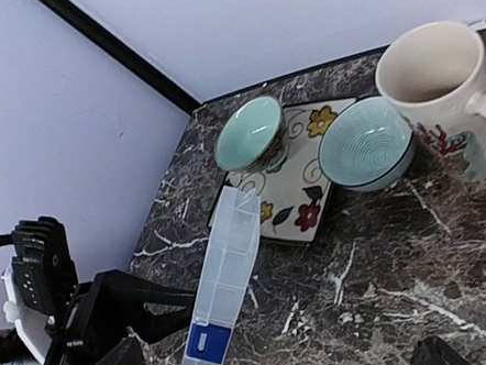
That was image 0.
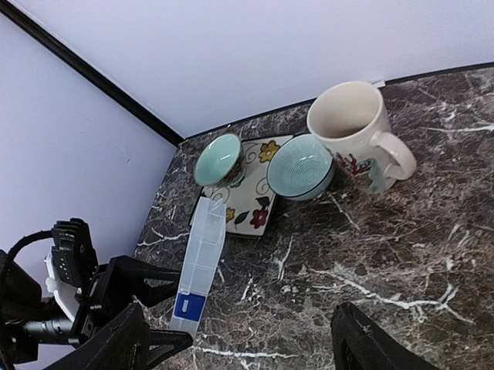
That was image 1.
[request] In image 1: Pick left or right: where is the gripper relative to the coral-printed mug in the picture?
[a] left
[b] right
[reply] a
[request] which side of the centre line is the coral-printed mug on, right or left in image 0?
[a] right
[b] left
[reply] a
